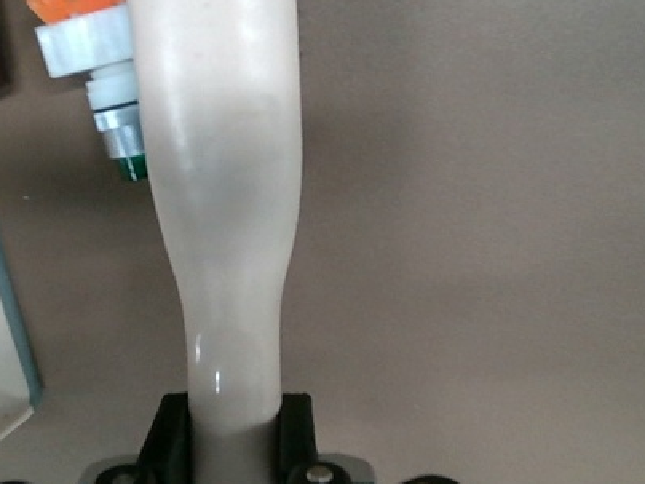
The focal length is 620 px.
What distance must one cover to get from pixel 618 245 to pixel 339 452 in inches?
4.66

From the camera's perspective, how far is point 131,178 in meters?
0.197

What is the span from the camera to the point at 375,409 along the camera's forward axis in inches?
8.80

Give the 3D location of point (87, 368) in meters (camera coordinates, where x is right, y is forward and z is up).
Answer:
(-0.087, 0.225, -0.046)

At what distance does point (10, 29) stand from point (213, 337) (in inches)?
5.00

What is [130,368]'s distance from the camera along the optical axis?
224 millimetres

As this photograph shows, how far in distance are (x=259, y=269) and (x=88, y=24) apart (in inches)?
3.57

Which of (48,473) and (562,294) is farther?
(48,473)

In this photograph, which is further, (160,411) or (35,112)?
(35,112)

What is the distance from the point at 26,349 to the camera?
8.72 inches

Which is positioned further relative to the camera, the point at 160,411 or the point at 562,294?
the point at 562,294

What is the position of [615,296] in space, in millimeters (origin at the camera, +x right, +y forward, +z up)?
(94, 206, -17)

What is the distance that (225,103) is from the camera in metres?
0.128

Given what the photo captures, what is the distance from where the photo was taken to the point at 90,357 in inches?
8.79

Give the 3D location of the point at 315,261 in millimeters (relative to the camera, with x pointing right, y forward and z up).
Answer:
(-3, 207, -6)

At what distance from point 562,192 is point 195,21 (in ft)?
0.418

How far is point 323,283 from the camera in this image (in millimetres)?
209

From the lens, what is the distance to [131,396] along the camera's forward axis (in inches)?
8.95

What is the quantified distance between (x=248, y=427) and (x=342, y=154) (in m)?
0.090

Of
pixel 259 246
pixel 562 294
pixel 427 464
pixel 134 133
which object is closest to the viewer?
pixel 259 246

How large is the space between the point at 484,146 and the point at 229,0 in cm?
10.0

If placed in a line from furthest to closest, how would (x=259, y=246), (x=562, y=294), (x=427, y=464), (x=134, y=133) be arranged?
(x=427, y=464), (x=562, y=294), (x=134, y=133), (x=259, y=246)

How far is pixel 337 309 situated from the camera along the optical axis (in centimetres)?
21.2
